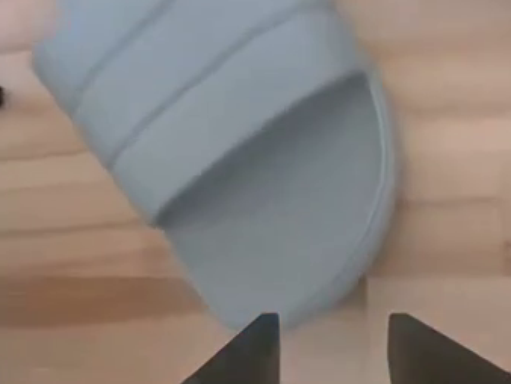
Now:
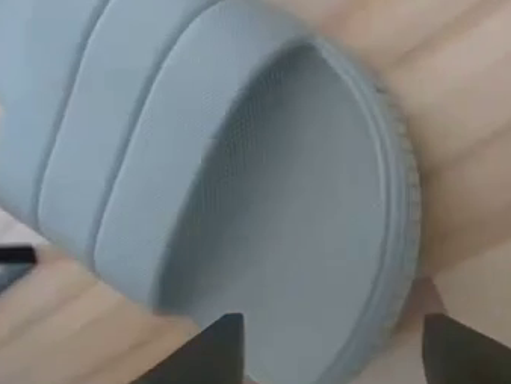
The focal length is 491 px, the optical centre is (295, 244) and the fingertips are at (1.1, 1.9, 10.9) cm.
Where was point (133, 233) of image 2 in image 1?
[165, 159]
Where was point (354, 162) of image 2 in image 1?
[359, 179]
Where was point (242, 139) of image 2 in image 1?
[282, 125]
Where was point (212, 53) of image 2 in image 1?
[296, 53]
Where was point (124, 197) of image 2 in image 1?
[170, 127]
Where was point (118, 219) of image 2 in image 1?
[154, 141]
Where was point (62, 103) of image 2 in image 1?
[138, 27]
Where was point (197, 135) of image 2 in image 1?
[257, 112]
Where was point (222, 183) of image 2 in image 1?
[253, 151]
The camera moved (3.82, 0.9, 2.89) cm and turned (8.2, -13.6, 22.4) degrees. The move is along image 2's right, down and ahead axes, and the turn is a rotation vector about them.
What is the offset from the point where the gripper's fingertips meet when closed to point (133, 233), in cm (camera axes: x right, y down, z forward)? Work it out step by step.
Same point in image 1: (165, 159)
Lens distortion: small
Corrected for the turn = (165, 159) rotated by (-8.2, 13.6, -22.4) degrees = (274, 262)
Parallax in x = 274 − 133 = 141 px
Pixels from centre = 274 − 295 = -21 px
Depth = (focal length × move right − pixels from centre × move ahead) / parallax = (491 × 3.82 − (-21) × 2.89) / 141 = (1875.62 − (-60.69)) / 141 = 1936.31 / 141 = 13.7 cm
Right of the camera = (x − centre x) × depth / focal length = (133 − 295) × 13.7 / 491 = -4.5 cm
Down from the camera = (y − centre y) × depth / focal length = (233 − 244) × 13.7 / 491 = -0.3 cm
Offset = (right, down, depth) − fingertips = (-4.5, -0.3, 13.7) − (1.1, 1.9, 10.9) = (-5.6, -2.2, 2.8) cm
Between the fingers? no
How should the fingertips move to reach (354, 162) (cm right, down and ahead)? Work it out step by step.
Same point in image 1: (359, 179)
Lens distortion: small
Corrected for the turn = (359, 179) rotated by (-8.2, 13.6, -22.4) degrees = (461, 203)
Parallax in x = 461 − 354 = 107 px
Pixels from centre = 461 − 295 = 166 px
Depth = (focal length × move right − pixels from centre × move ahead) / parallax = (491 × 3.82 − 166 × 2.89) / 107 = (1875.62 − 479.74) / 107 = 1395.88 / 107 = 13.0 cm
Right of the camera = (x − centre x) × depth / focal length = (354 − 295) × 13.0 / 491 = 1.6 cm
Down from the camera = (y − centre y) × depth / focal length = (162 − 244) × 13.0 / 491 = -2.2 cm
Offset = (right, down, depth) − fingertips = (1.6, -2.2, 13.0) − (1.1, 1.9, 10.9) = (0.5, -4.1, 2.1) cm
Between the fingers? no
